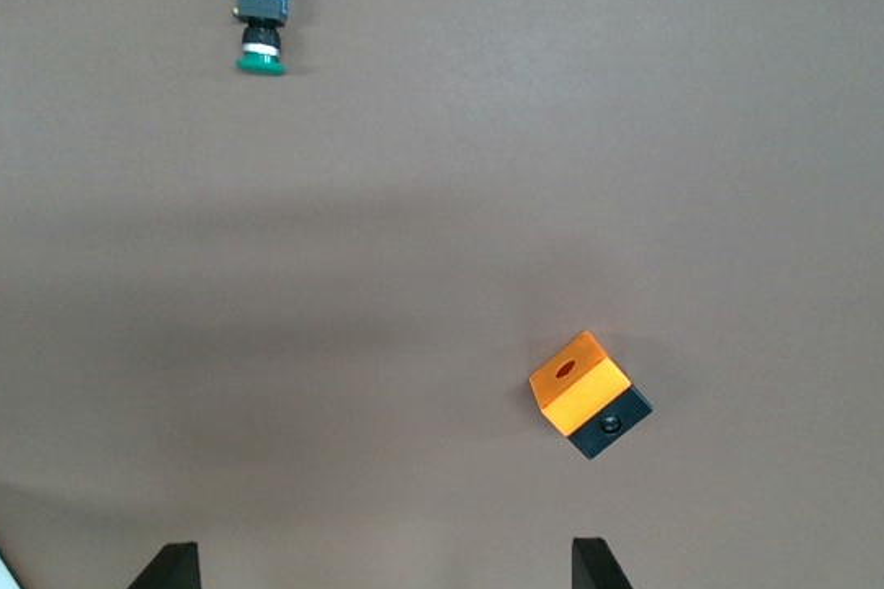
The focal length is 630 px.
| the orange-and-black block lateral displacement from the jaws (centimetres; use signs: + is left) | -15.0 |
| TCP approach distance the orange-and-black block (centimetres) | 36.3 |
